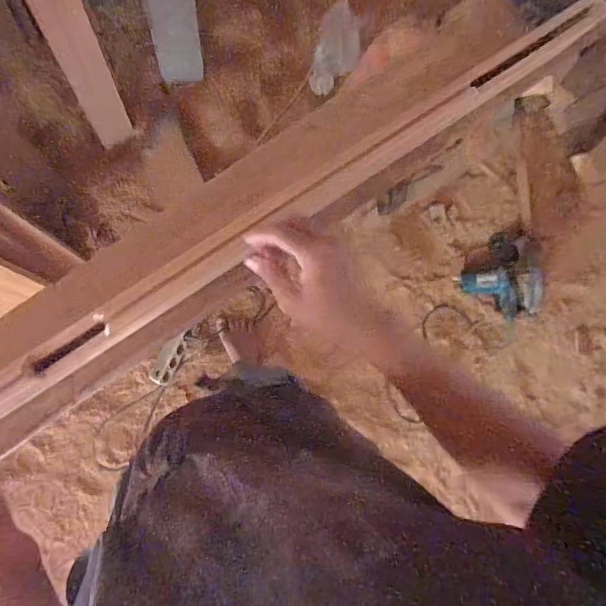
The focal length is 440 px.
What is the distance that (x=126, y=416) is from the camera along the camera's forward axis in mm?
1229

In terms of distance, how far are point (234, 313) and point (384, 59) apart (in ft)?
2.879

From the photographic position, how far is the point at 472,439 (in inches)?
56.74

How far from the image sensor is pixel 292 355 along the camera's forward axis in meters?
1.324

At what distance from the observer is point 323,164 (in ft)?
4.636

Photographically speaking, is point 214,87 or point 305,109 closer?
point 214,87

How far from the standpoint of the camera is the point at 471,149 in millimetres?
1404

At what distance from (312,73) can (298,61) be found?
5.1 centimetres

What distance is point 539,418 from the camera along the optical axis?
57.99 inches

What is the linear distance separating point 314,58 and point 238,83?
235mm

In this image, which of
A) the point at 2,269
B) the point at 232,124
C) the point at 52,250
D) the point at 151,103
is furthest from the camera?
the point at 232,124

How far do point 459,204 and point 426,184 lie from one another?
0.132 metres

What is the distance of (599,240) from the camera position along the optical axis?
1.519m

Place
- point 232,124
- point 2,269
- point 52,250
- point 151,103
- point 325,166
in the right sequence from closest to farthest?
point 2,269, point 52,250, point 151,103, point 232,124, point 325,166

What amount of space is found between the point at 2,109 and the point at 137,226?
0.425 meters

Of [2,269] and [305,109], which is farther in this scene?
[305,109]

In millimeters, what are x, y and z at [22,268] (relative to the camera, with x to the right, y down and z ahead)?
(-644, -79, 941)

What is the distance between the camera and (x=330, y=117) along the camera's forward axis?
135.0 centimetres

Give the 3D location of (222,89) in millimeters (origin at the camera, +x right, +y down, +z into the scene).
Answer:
(-234, -612, 1219)

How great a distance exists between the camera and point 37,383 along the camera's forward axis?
455 mm

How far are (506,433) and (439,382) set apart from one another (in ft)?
0.837

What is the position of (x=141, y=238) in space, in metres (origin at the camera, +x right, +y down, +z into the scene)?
(-0.471, -0.186, 1.228)
